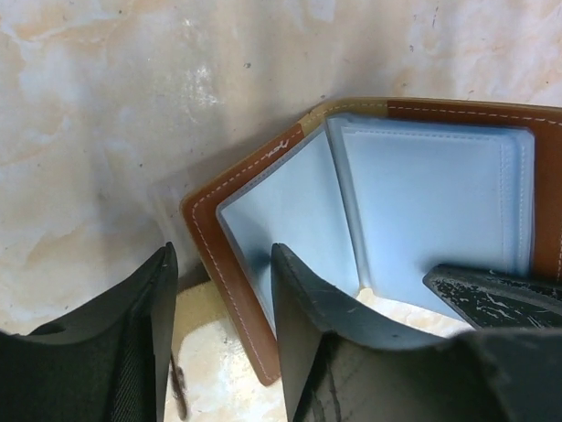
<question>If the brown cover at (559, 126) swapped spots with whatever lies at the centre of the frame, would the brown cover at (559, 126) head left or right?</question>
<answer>Left.</answer>
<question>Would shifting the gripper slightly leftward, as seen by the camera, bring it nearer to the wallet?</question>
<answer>No.</answer>
